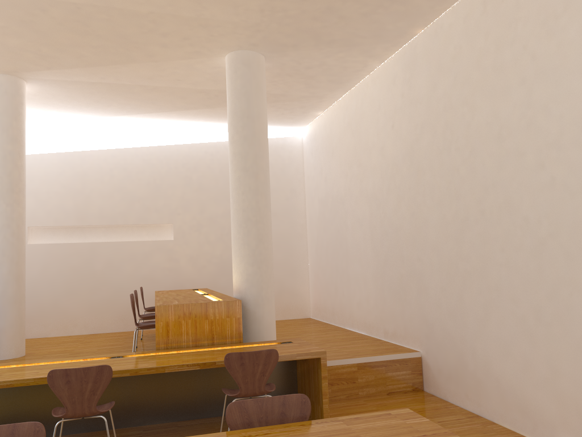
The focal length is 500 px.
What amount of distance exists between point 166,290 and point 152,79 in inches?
120

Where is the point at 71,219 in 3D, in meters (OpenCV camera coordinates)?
(-3.34, 0.01, 7.68)

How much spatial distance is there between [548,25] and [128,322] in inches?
266

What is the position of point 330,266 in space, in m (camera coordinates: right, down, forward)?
(0.59, 0.71, 7.51)

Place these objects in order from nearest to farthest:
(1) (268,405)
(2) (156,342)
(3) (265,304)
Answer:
(1) (268,405) < (2) (156,342) < (3) (265,304)

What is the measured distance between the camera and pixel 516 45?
142 inches

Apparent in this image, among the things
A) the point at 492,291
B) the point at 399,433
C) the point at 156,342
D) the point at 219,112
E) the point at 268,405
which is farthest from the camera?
the point at 219,112

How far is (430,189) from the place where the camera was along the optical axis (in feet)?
15.6

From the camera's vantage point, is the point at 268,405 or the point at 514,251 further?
the point at 514,251

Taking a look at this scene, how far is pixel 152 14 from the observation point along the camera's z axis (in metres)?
4.57

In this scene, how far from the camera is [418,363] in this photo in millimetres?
4951

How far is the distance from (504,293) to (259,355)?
74.1 inches

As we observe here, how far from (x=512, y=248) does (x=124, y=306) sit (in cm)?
594

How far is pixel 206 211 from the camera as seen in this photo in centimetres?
822

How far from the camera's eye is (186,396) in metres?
4.32

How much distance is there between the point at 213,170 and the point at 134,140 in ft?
4.43

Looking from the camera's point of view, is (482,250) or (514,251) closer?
(514,251)

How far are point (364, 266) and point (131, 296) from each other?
287 centimetres

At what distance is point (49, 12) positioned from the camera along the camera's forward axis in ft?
14.9

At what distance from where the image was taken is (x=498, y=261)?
3843mm

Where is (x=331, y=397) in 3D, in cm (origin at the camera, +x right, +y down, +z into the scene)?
(38, 166, 469)

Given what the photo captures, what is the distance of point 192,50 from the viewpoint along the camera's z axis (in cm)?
528

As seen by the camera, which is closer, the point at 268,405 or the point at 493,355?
the point at 268,405
